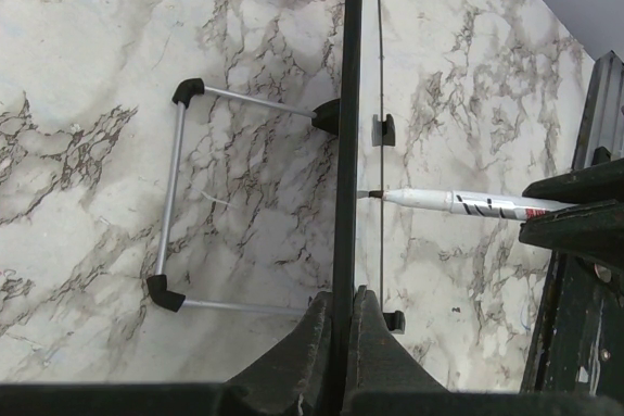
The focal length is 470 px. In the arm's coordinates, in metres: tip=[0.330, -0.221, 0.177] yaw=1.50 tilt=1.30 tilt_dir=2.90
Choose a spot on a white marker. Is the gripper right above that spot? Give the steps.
White marker: at (463, 203)
Spot straight below the gripper: (211, 363)
Offset right in the picture ~ 0.056 m
Offset up in the picture ~ 0.049 m
Picture right, in the arm's axes = (cos(yaw), sin(yaw)) = (cos(1.50), sin(1.50)) = (0.071, 0.997)
Picture up, in the arm's axes = (-sin(yaw), cos(yaw)) = (-0.997, 0.071)
Move = offset right * picture right + offset up * picture up = 0.056 * (0.071, 0.997) + 0.049 * (-0.997, 0.071) = (-0.045, 0.059) m
New position = tip + move = (0.330, -0.221) + (-0.045, 0.059) = (0.285, -0.162) m
Length of the move = sqrt((-0.045)**2 + 0.059**2) = 0.074 m
Lined up (within 0.02 m)? 0.074 >= 0.02, so no
